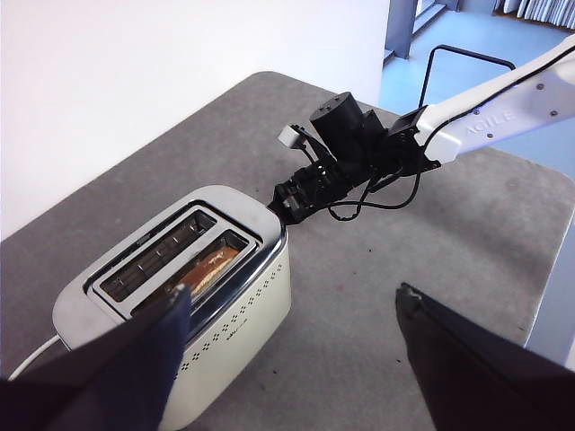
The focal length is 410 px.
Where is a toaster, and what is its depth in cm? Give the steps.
Location: (218, 242)
Opposite edges: (124, 239), (254, 355)
Apparent span = √((254 − 124)² + (355 − 239)²) = 174 px
Physical span ≈ 21.6 cm
Distance from the camera = focal length × physical span / apparent span = 410 × 21.6 / 174 = 50.9 cm
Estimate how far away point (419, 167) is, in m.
0.548
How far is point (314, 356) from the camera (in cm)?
55.7
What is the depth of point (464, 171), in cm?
79.5
